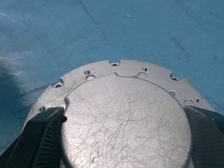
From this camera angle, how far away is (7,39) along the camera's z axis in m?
0.179

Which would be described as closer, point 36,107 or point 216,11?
point 36,107

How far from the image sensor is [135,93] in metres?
0.105

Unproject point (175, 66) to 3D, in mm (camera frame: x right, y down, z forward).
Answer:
(49, -13, 175)

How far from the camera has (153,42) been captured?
189 millimetres

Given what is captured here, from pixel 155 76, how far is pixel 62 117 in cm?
5.5

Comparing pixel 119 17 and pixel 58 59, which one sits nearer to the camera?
pixel 58 59

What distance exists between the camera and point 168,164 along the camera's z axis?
3.33 inches

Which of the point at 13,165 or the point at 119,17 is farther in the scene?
the point at 119,17

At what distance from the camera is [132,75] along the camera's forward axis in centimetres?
12.1

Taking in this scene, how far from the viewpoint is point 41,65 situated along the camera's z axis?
0.167 m

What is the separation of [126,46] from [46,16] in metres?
0.079

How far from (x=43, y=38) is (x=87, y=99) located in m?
0.103

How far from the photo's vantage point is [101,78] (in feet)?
0.362

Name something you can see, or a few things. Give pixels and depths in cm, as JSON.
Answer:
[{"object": "lid", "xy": [126, 136], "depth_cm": 9.1}]

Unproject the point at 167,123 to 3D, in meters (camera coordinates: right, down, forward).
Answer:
(0.024, 0.017, 0.096)

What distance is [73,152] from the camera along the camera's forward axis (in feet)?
0.283

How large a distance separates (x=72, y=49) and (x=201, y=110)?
0.381 ft
